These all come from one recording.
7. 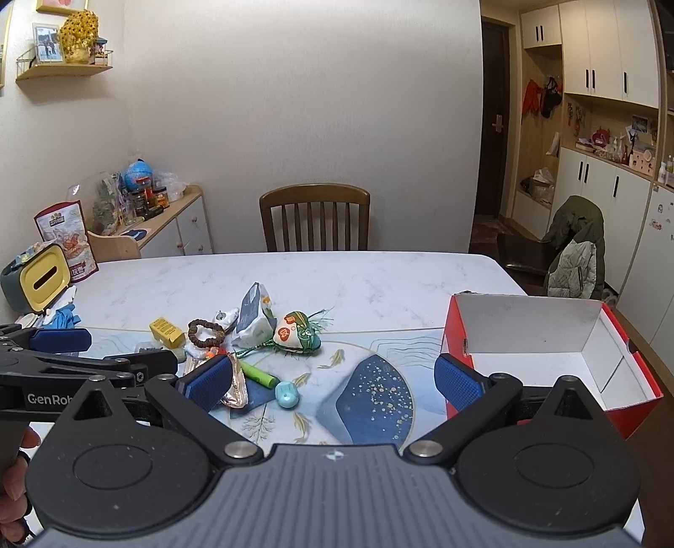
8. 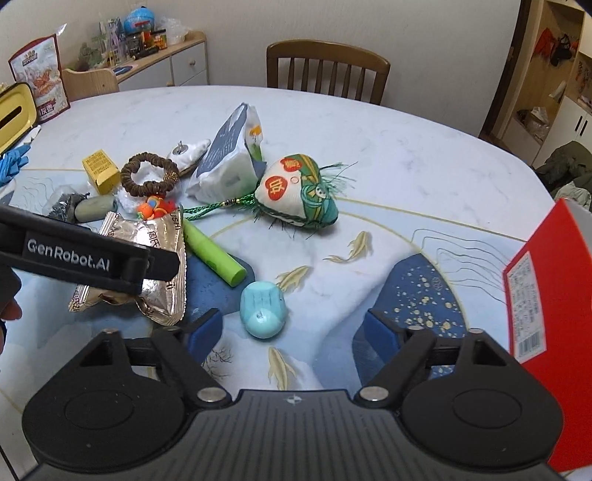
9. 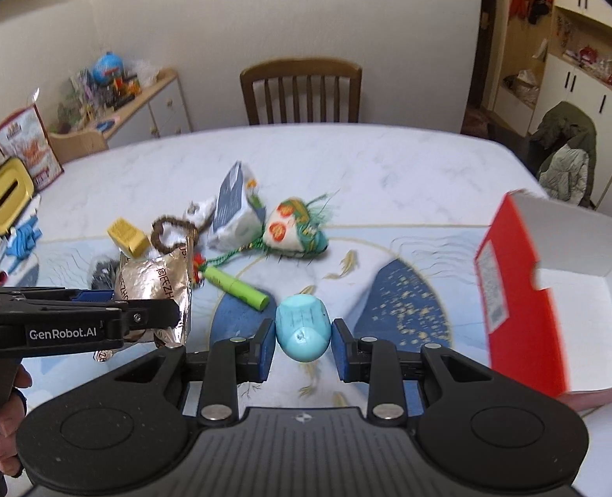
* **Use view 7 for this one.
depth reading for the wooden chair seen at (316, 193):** 1241 millimeters
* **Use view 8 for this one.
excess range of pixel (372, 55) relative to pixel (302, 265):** 550 millimeters
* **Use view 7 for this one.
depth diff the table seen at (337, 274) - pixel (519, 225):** -2035 millimeters
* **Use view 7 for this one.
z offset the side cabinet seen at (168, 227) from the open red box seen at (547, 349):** 575 millimeters
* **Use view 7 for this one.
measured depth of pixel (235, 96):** 1114 millimeters
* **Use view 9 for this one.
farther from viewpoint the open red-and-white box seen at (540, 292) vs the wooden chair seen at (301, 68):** the wooden chair
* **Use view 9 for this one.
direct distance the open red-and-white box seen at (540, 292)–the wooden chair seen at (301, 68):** 1047 millimeters
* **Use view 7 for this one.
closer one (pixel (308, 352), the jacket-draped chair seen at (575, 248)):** pixel (308, 352)
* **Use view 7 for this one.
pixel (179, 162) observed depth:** 1241 millimeters
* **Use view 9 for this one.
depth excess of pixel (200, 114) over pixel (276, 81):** 163 millimeters
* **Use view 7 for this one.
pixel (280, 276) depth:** 683 millimeters
